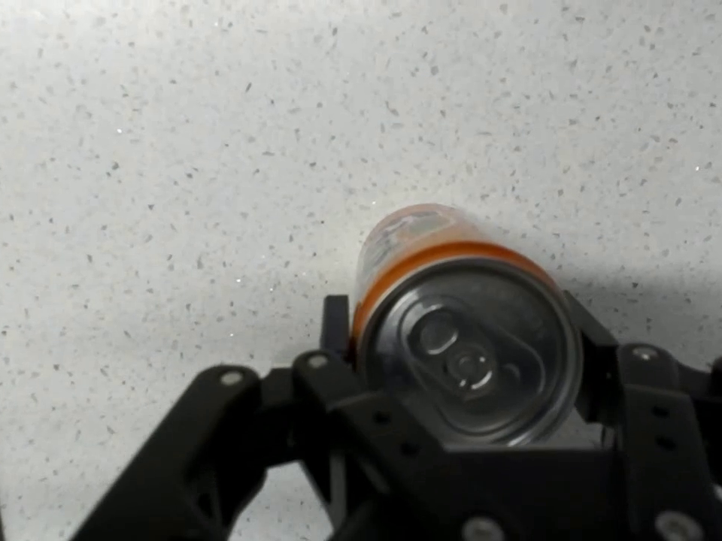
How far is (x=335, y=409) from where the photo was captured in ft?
0.327

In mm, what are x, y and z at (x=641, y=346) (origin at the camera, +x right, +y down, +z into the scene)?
(64, 18, 129)

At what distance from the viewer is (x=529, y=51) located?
8.48 inches

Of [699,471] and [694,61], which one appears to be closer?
[699,471]

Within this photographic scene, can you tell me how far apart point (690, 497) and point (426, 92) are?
175mm

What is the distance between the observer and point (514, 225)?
0.755 ft

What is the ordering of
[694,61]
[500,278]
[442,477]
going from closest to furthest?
[442,477] < [500,278] < [694,61]

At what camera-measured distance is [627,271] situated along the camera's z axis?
9.19 inches

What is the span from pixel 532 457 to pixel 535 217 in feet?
0.488

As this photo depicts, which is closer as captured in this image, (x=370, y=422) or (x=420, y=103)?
(x=370, y=422)

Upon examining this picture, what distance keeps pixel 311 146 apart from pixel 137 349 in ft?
0.389

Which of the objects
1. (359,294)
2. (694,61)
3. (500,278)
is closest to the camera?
(500,278)

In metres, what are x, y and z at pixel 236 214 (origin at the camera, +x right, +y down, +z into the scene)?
(-0.052, -0.024, 0.230)

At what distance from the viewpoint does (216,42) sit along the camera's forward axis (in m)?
0.215

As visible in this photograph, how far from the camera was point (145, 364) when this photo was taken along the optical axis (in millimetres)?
245

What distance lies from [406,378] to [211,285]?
126mm

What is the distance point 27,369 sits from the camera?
0.246 metres

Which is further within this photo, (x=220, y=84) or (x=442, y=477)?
(x=220, y=84)

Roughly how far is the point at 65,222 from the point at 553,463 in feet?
0.708

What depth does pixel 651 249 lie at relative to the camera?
23.1 cm

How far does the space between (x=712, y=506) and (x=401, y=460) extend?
4.2 centimetres

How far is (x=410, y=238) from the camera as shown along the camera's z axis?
6.31 inches

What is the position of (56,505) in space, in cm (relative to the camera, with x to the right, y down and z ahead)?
(-14.7, 11.3, 26.1)
